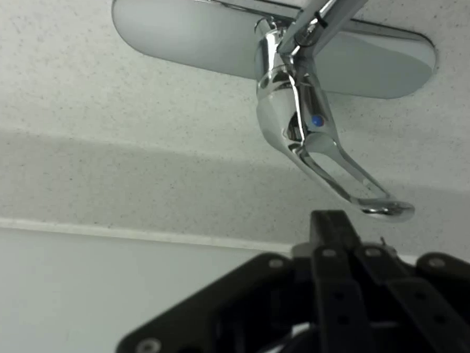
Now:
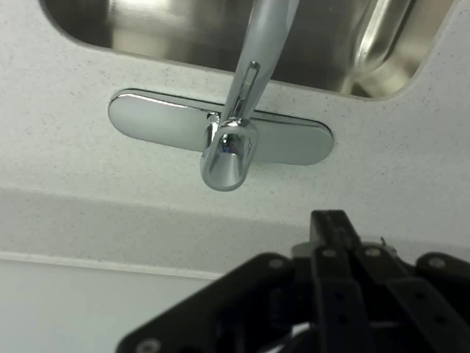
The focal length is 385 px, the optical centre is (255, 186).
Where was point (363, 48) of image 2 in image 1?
out of view
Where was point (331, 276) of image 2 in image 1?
on the gripper
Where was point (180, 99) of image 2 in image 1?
out of view
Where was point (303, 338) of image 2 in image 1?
on the gripper
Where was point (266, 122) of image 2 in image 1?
[345, 32]
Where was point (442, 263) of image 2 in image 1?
on the gripper
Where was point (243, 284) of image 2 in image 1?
on the gripper
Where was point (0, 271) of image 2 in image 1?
out of view
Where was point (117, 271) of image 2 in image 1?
[134, 240]
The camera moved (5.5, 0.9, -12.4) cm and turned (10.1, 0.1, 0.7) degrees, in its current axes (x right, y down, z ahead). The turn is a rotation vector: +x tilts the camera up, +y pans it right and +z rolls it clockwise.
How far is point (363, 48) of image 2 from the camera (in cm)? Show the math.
Match in image 1: out of view, so can't triangulate
Depth by eye ≈ 51.9 cm
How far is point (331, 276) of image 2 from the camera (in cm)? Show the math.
Match in image 1: it moves with the camera, so can't triangulate
Depth by eye ≈ 10.9 cm
